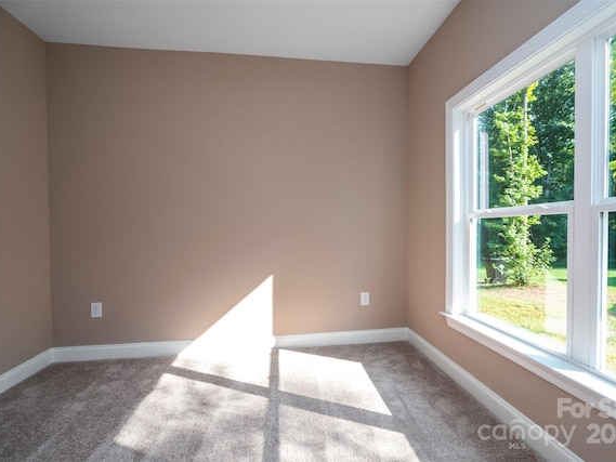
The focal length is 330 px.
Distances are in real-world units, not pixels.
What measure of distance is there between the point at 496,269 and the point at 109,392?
2.66 meters

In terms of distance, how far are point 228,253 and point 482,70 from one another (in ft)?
7.58

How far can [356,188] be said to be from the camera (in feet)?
9.96

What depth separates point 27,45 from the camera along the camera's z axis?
8.36ft

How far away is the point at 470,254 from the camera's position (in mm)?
2307

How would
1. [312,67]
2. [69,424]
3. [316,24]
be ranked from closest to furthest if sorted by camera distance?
[69,424]
[316,24]
[312,67]

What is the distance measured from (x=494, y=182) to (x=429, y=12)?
129 cm

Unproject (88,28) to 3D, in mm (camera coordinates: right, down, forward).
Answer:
(-1627, -1504, 2534)

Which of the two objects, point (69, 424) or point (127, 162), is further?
point (127, 162)

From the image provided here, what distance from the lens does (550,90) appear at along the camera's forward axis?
1.61m

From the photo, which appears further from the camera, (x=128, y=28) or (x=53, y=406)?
(x=128, y=28)

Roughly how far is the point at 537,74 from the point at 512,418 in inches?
71.9

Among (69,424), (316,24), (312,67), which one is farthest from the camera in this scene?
(312,67)

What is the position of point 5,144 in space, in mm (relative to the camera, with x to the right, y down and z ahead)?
(-2054, -591, 2353)

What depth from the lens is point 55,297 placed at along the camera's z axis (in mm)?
2795

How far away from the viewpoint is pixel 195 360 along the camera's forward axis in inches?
110

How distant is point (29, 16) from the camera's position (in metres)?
2.42

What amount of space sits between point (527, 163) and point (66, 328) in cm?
356

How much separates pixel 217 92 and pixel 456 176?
209 cm

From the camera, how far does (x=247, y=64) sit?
2.90 m

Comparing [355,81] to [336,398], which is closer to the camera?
[336,398]

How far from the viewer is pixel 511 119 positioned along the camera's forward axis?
1894mm

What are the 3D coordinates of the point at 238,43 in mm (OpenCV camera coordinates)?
(-560, -1528, 2726)
